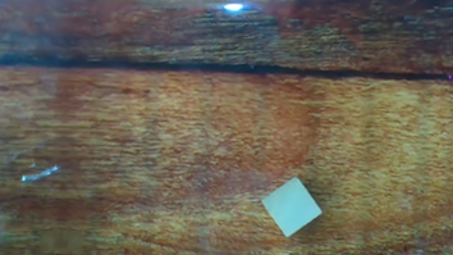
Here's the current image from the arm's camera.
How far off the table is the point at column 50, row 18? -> 0.0 cm
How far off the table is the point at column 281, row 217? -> 1.9 cm
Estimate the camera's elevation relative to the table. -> 42.4 cm
